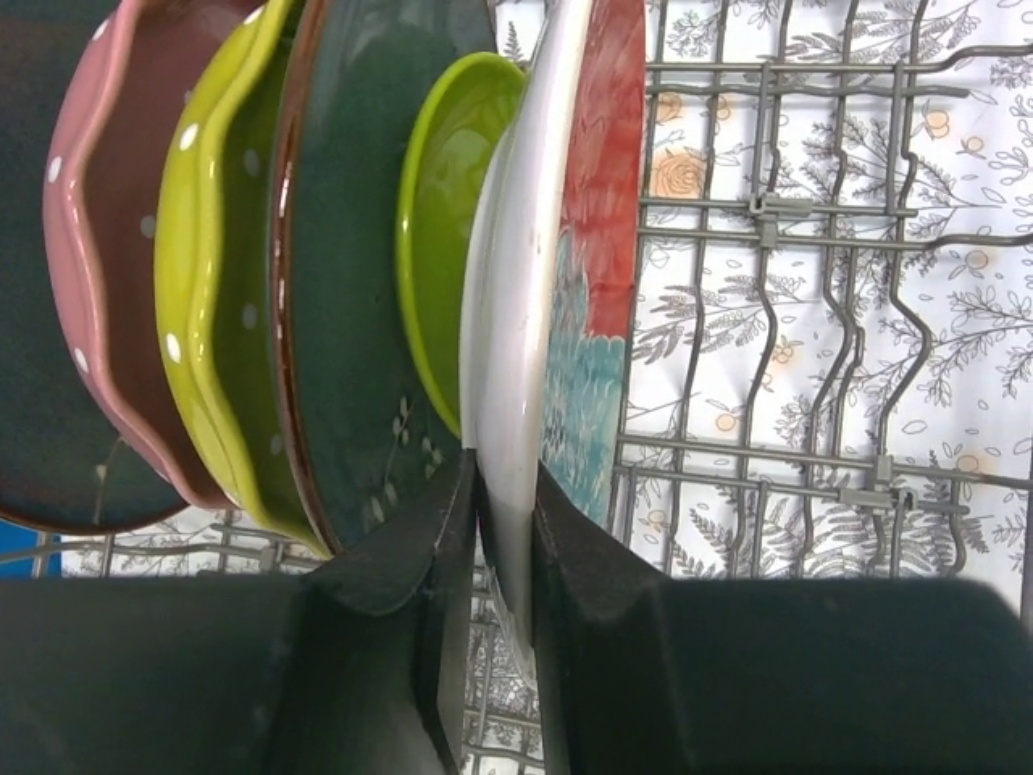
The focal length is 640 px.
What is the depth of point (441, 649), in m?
0.080
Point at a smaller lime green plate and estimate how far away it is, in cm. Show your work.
Position in the image: (468, 112)
Endpoints: (418, 368), (477, 54)
Apparent size = sqrt((477 - 418)**2 + (368 - 54)**2) = 319 px
True size ~ 10.8 cm
Distance from the camera = focal length * true size / apparent size = 640 * 10.8 / 319 = 21.7 cm
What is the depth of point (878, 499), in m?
0.274
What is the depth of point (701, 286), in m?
0.307
